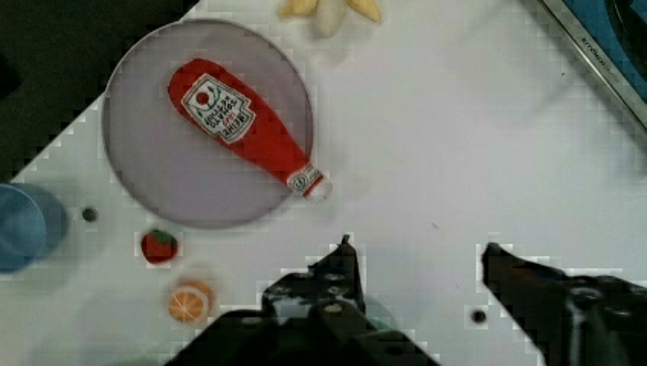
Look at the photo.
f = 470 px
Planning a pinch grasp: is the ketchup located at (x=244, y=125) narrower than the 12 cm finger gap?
Yes
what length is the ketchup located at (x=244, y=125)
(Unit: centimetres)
Around 22.1 cm long.
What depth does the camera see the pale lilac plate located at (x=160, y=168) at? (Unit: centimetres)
About 57.0 cm.
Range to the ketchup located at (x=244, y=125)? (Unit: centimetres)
That's 52.3 cm.
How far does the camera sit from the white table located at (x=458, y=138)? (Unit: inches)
Maybe 22.9 in.
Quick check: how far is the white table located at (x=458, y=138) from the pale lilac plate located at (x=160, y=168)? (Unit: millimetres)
About 365 mm, straight-line.
